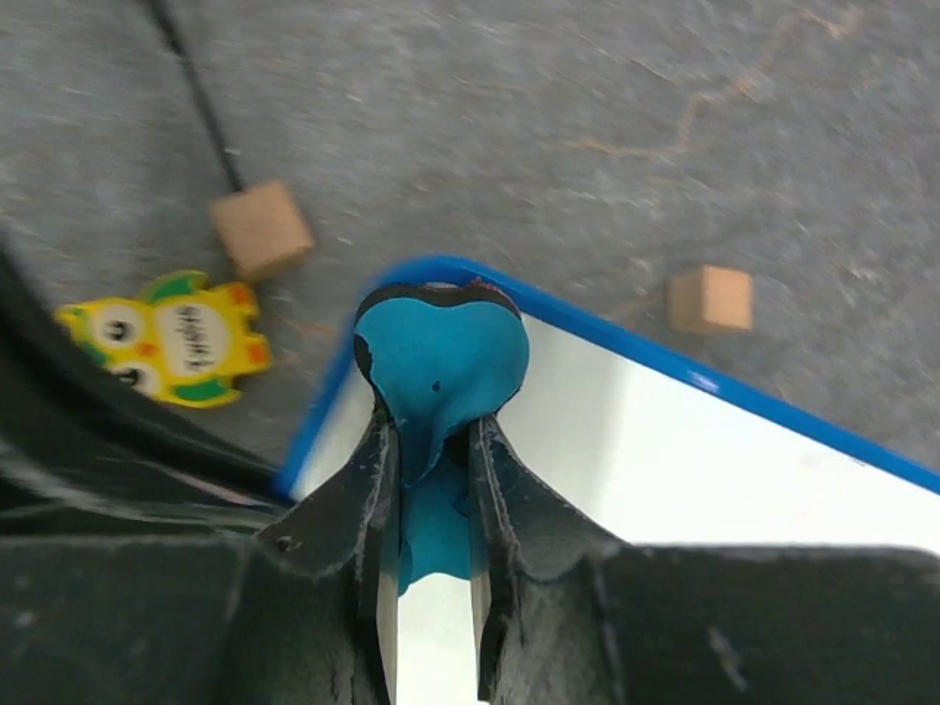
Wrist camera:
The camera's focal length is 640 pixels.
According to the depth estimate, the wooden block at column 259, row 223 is 253 mm from the camera.
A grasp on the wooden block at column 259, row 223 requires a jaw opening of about 33 mm.
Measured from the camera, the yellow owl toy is 249 mm away.
